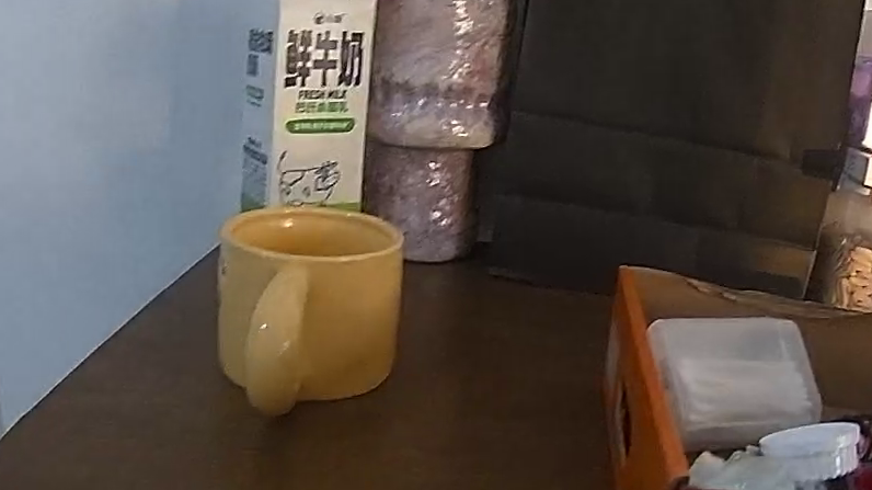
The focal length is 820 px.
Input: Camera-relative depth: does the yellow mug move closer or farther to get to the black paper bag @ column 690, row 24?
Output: farther
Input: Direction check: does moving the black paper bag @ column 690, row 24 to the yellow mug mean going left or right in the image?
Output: left
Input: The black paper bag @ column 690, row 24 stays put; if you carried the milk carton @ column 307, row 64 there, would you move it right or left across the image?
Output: right
